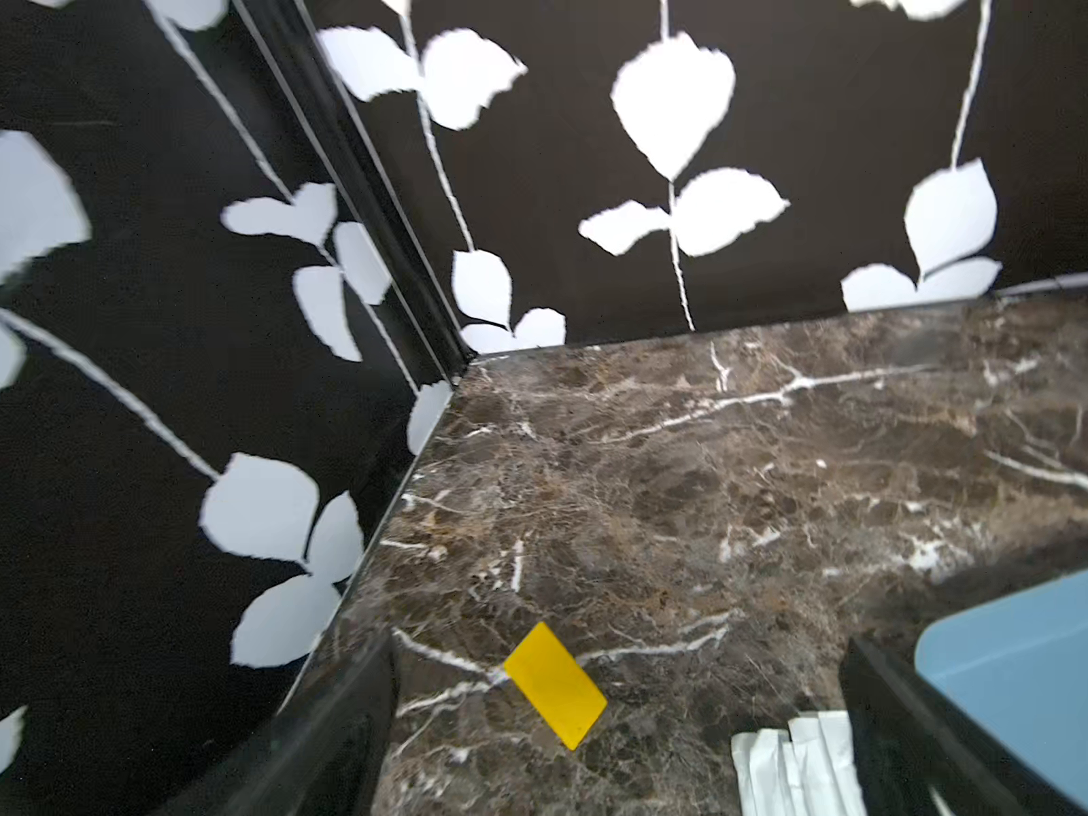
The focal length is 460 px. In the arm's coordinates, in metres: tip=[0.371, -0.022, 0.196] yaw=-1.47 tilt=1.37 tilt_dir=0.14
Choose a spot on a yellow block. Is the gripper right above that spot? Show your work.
Yellow block: at (562, 692)
Going straight down, the gripper lands: below the image
Error right in the image ≈ -0.060 m
Error up in the image ≈ 0.057 m
Image right, in the arm's axes = (cos(yaw), sin(yaw)) = (cos(-1.47), sin(-1.47)) = (0.101, -0.995)
Image up, in the arm's axes = (-sin(yaw), cos(yaw)) = (0.995, 0.101)
Move = error right × image right + error up × image up = -0.060 × (0.101, -0.995) + 0.057 × (0.995, 0.101) = (0.051, 0.065) m
Target = tip + move = (0.371, -0.022) + (0.051, 0.065) = (0.422, 0.043) m
Length of the move = √(0.051² + 0.065²) = 0.083 m
Lined up (within 0.02 m)? 0.083 ≥ 0.02, so no
